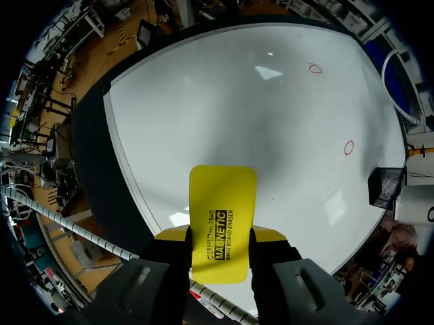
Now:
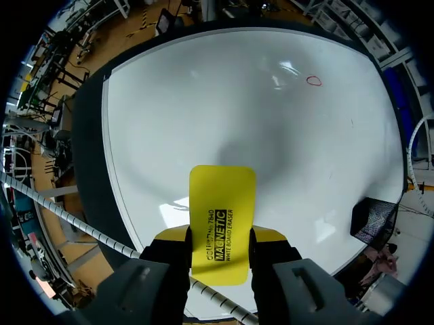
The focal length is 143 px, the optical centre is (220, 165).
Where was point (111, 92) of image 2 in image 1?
[114, 104]
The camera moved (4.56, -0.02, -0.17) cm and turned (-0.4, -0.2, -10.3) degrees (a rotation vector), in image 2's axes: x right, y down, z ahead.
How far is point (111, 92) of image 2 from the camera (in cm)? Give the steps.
Match in image 1: (114, 104)
Lens distortion: too large to triangulate
Estimated depth ~ 17.9 cm
